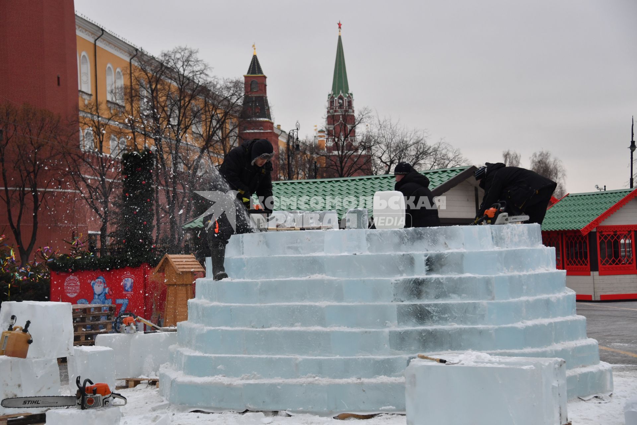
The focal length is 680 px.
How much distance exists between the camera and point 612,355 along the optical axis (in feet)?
39.3

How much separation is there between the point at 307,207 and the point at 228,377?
11362mm

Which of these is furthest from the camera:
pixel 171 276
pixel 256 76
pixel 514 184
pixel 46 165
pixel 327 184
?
pixel 256 76

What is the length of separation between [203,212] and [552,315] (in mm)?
5261

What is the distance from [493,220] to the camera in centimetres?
984

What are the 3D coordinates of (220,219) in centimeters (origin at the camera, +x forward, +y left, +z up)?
(960, 137, -10)

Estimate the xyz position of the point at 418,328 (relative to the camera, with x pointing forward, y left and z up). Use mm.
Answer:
(8141, -1187, -1384)

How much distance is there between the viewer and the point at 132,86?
128 feet

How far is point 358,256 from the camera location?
841 cm

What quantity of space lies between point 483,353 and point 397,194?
10.9 ft

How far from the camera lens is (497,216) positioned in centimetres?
973

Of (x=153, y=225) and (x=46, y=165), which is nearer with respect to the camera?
(x=153, y=225)

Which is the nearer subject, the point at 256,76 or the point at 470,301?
the point at 470,301

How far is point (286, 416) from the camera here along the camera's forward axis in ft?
26.2

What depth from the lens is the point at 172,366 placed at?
31.0 ft

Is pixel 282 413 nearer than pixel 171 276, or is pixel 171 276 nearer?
pixel 282 413

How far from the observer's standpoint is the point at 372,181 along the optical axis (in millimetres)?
20062

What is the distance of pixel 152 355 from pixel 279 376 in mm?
3611

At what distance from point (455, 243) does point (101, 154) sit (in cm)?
2948

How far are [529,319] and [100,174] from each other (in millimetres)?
28690

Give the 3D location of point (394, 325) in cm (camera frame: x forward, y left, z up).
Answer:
(820, -91, -135)

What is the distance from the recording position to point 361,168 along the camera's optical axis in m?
43.9

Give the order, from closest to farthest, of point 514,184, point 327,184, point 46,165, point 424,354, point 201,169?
point 424,354, point 514,184, point 327,184, point 201,169, point 46,165
